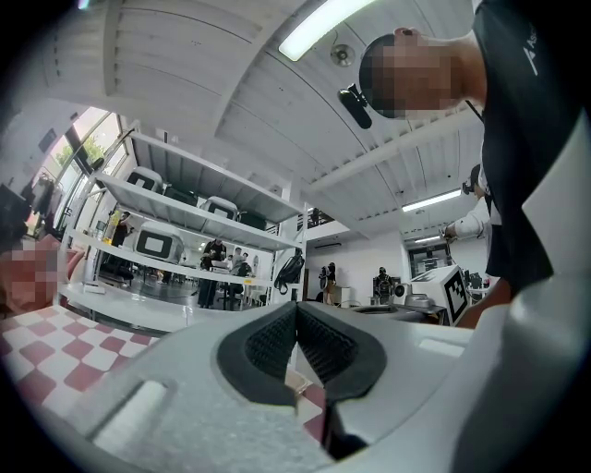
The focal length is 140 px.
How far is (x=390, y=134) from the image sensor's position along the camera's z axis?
1576 mm

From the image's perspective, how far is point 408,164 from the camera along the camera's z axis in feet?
6.519

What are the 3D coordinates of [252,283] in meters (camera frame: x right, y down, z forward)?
(-0.369, 0.412, 1.123)

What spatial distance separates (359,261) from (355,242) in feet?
2.729

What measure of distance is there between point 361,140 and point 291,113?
112.3 cm

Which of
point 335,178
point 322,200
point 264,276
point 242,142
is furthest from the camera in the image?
point 264,276

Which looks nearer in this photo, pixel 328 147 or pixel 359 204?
pixel 328 147

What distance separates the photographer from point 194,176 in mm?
1209

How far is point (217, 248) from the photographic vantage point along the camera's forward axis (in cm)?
299.8

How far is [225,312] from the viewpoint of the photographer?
53.47 inches

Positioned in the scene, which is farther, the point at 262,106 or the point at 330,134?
the point at 330,134

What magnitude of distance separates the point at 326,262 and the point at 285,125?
5.493 meters

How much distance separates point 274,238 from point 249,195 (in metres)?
0.590

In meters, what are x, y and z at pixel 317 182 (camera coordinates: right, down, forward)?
(0.447, -1.104, 2.803)

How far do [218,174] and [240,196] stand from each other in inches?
15.51

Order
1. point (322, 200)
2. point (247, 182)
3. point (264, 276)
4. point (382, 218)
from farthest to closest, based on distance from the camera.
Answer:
point (264, 276) → point (382, 218) → point (322, 200) → point (247, 182)

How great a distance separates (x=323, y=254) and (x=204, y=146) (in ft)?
19.139

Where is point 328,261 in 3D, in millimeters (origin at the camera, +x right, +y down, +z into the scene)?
(1456, 1217, 6110)

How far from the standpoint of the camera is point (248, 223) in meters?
1.420

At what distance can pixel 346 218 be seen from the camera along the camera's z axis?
3907mm

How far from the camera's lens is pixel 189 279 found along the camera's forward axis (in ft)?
19.154

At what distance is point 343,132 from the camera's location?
172.8cm

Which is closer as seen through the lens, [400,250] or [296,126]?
[296,126]
